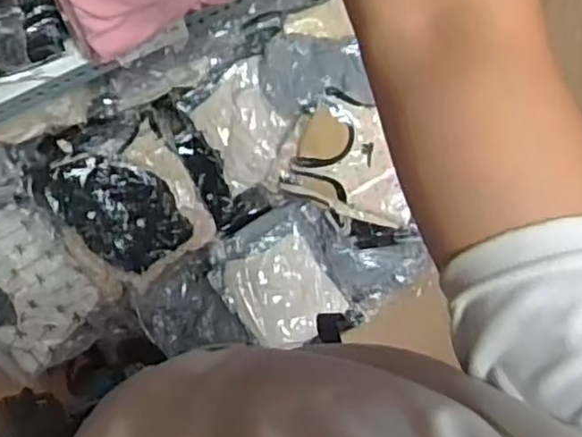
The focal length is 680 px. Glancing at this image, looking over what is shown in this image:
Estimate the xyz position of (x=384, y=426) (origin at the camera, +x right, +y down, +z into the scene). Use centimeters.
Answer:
(4.1, 9.1, 30.0)

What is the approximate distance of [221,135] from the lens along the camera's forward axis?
4.485 ft

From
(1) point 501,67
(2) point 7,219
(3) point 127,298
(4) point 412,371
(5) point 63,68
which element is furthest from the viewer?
(3) point 127,298

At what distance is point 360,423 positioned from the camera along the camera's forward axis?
0.31 metres

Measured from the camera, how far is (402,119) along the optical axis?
32.4 cm

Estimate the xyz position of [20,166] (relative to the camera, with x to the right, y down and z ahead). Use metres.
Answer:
(-0.487, -0.094, 1.195)

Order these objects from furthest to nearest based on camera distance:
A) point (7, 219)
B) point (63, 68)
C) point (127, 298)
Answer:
1. point (127, 298)
2. point (7, 219)
3. point (63, 68)

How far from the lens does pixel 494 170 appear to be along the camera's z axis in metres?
0.29

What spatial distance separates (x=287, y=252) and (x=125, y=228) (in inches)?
13.26

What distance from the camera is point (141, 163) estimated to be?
49.15 inches

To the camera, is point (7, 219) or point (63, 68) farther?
point (7, 219)

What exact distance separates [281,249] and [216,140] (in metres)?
0.26

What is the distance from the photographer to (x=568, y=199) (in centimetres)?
29.8

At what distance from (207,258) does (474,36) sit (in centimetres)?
109.5

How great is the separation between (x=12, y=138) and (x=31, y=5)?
418 millimetres

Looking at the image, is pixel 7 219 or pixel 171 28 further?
pixel 7 219

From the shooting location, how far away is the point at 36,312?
1192mm

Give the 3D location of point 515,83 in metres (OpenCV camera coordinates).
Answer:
(0.096, -0.058, 0.304)

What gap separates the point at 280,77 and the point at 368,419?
106.1cm

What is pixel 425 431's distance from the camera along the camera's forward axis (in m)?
0.29

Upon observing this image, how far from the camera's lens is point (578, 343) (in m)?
0.27

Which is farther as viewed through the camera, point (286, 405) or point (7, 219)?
point (7, 219)

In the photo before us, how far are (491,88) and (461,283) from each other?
0.09 metres
